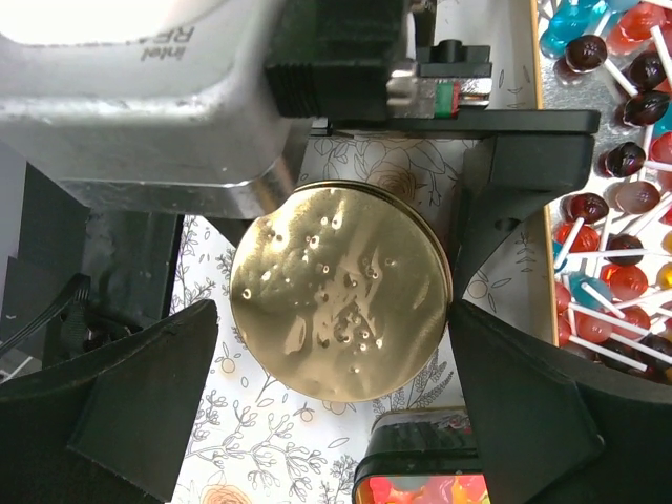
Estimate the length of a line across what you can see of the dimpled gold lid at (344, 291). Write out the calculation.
Actual span: about 8.2 cm
Endpoints: (255, 356), (429, 230)
Span in the image = sqrt((429 - 255)^2 + (356 - 230)^2) = 215 px
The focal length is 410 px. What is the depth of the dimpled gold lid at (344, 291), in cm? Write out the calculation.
Distance = focal length * actual span / span in the image = 410 * 8.2 / 215 = 15.6 cm
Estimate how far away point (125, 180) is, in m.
0.06
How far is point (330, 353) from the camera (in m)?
0.15
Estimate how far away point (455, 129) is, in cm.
9.6
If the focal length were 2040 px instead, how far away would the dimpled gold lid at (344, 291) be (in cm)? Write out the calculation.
Distance = focal length * actual span / span in the image = 2040 * 8.2 / 215 = 77.8 cm
